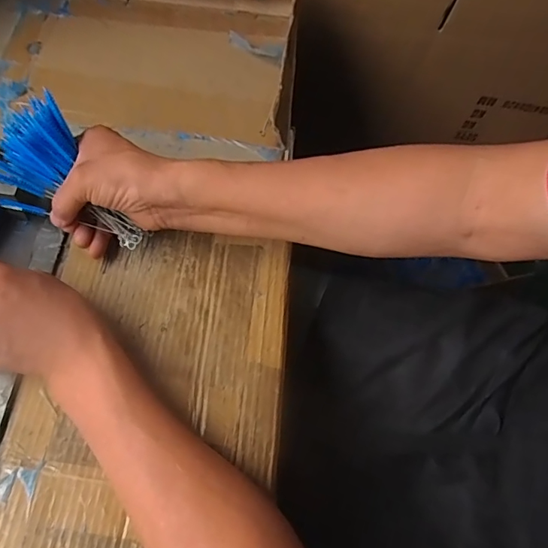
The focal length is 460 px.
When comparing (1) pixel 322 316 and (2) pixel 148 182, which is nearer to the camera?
(2) pixel 148 182

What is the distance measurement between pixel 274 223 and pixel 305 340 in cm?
16.7

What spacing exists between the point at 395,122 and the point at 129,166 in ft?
2.307

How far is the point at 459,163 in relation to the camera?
1.187ft

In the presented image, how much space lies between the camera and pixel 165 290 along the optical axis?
406 mm

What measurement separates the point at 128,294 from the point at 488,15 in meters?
0.677

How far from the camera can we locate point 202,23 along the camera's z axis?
619 mm

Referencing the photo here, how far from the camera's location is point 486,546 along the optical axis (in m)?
0.401

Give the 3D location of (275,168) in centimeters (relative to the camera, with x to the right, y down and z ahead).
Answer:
(-0.2, -8.1, 36.9)

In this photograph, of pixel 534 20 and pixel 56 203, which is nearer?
pixel 56 203

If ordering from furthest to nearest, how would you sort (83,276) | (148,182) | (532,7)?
(532,7), (83,276), (148,182)

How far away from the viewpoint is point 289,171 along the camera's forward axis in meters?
0.369

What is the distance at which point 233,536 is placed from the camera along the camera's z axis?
0.261m

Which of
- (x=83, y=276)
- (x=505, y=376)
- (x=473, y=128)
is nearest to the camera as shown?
(x=83, y=276)

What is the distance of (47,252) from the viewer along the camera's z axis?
0.397 metres

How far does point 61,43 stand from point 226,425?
500 mm

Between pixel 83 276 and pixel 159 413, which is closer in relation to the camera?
pixel 159 413

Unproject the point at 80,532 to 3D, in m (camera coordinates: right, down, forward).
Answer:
(-0.137, 0.184, 0.298)

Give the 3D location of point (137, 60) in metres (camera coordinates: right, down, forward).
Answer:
(-0.169, -0.258, 0.553)

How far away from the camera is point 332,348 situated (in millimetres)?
499

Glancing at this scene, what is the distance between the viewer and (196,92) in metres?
0.545

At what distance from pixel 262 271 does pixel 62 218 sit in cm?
18.7

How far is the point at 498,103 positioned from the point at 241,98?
0.545 metres
